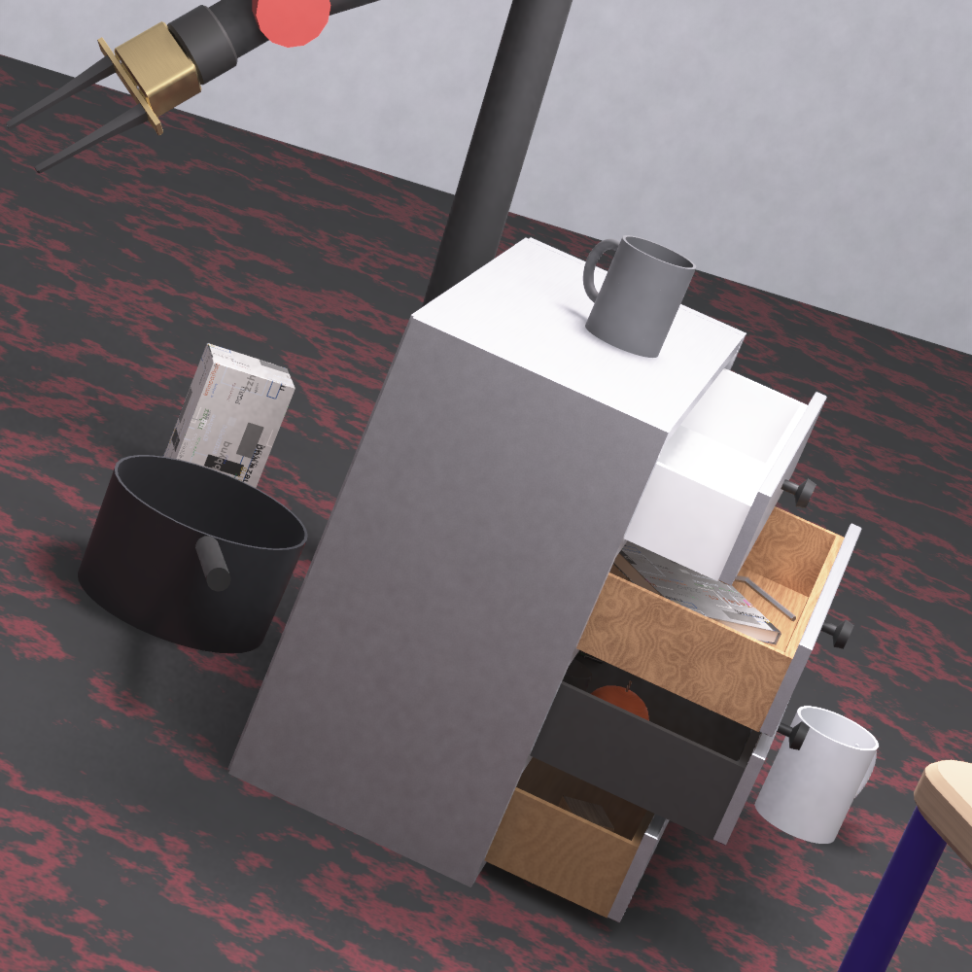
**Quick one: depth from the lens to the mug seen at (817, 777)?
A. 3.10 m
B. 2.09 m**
A

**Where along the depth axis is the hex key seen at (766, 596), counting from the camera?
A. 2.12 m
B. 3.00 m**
B

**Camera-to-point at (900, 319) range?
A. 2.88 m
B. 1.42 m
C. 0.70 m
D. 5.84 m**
D

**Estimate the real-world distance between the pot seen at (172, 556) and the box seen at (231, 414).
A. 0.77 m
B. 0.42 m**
B

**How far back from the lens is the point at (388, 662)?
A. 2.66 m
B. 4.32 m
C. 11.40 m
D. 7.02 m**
A

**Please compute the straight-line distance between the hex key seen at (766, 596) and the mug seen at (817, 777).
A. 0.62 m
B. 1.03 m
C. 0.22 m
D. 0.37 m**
C

